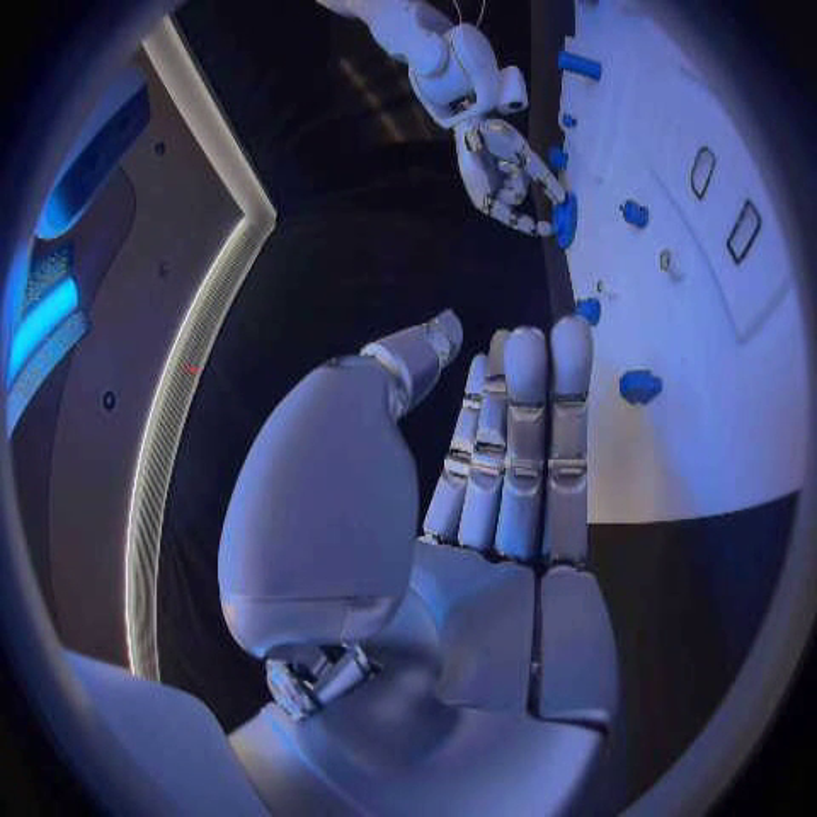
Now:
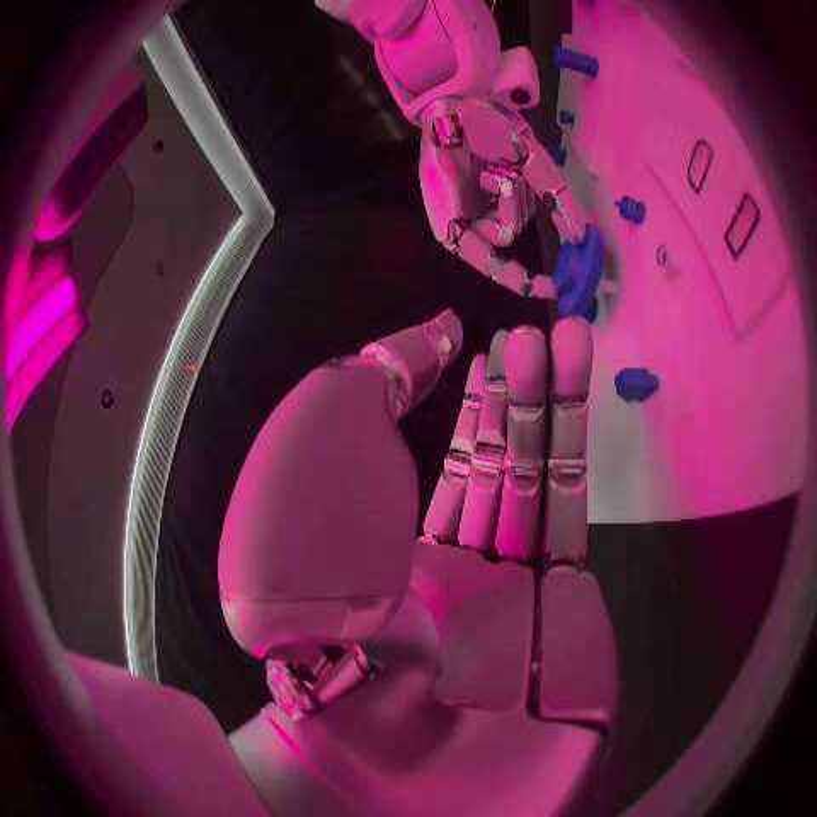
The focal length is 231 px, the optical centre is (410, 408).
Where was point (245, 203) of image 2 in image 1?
[247, 204]
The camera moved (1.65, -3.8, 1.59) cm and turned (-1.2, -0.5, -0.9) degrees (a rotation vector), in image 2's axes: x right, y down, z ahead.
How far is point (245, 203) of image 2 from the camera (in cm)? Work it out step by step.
In image 1: (247, 204)
Lens distortion: too large to triangulate
Estimated depth ≈ 100.4 cm
